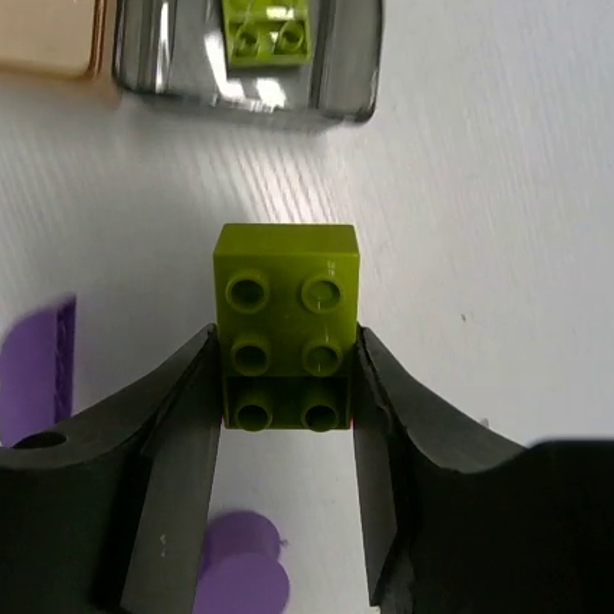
So how far away from us is the glossy lime brick at pixel (286, 319) in this picture (centimeters)? Digits only. 12.6
How much jaw opening does the glossy lime brick at pixel (286, 319) require (centimeters)? Digits only. 3.2
real length of the glossy lime brick at pixel (286, 319) (centimeters)? Digits only. 5.1
